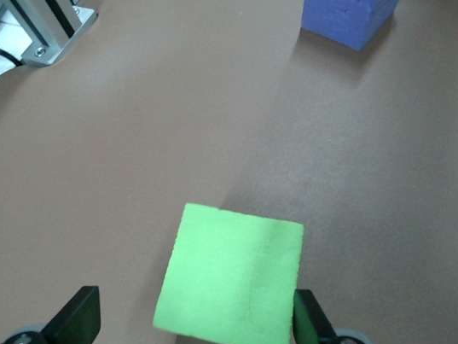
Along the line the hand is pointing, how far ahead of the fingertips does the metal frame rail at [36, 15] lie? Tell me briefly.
0.146 metres along the approach axis.
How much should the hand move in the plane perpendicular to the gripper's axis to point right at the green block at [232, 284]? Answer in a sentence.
Move the gripper 0.017 metres to the right and 0.017 metres up.
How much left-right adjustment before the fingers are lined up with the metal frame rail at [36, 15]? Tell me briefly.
Around 0.152 metres to the left.
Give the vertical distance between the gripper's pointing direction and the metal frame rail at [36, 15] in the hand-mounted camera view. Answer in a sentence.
You need 0.198 metres up.
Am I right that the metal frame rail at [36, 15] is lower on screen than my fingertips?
No.
